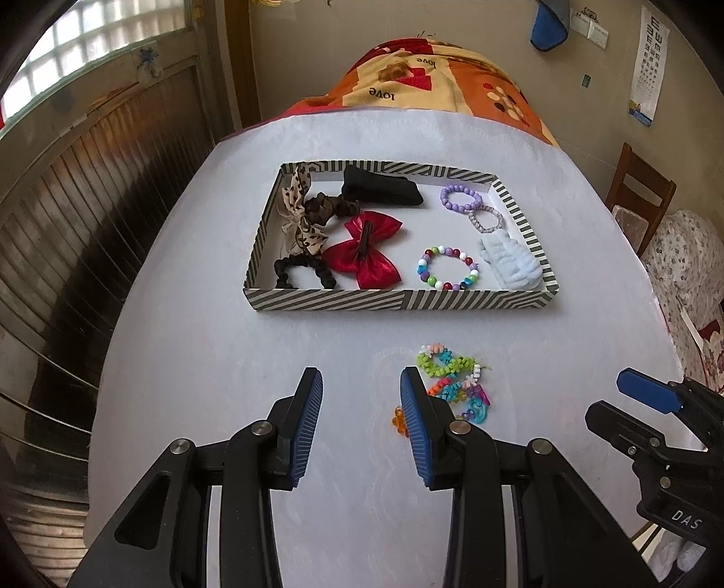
**Question:** So how far away from us is the red bow at (367, 248) in this picture? Roughly is fine.
**Answer:** approx. 29 centimeters

**Question:** So how far away from us is the leopard bow at (299, 212) in this picture? Roughly is fine.
**Answer:** approx. 31 centimeters

**Question:** So how far away from us is the patterned blanket at (430, 76) in this picture? Roughly is fine.
**Answer:** approx. 44 centimeters

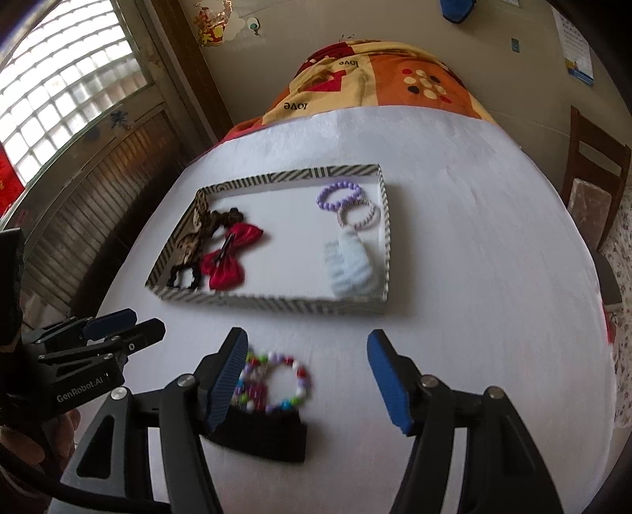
**Question:** So how far away from us is the red bow clip at (229, 255) in this picture? Roughly is fine.
**Answer:** approx. 32 centimeters

**Question:** So how far away from us is the spot at pixel (239, 240) in this picture? Roughly is fine.
**Answer:** approx. 33 centimeters

**Question:** So how far away from us is the striped tray at (276, 304) in this picture? Roughly is fine.
**Answer:** approx. 25 centimeters

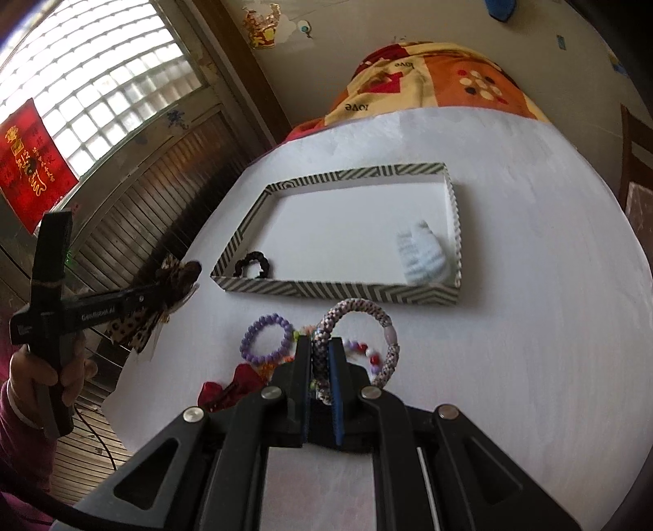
**Question:** So how far away from us is the spot at pixel (256, 279) in this picture? Roughly is fine.
**Answer:** approx. 30 centimeters

**Question:** So how far away from us is the spot at pixel (303, 86) in this picture? Roughly is fine.
**Answer:** approx. 68 centimeters

**Question:** So how far away from us is the spot at pixel (398, 255) in this picture? Roughly is fine.
**Answer:** approx. 29 centimeters

